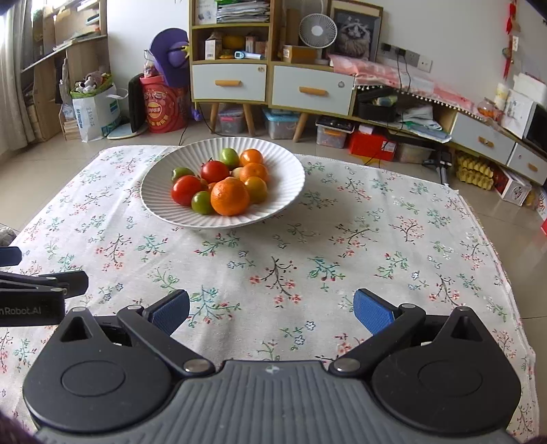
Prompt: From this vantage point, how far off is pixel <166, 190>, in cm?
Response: 31.4 cm.

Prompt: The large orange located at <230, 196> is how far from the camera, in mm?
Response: 258 mm.

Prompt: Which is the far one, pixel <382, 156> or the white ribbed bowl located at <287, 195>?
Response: Pixel <382, 156>.

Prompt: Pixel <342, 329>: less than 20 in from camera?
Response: Yes.

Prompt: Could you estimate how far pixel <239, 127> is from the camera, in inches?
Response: 49.1 in.

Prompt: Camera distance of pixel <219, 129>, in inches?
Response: 50.1 in.

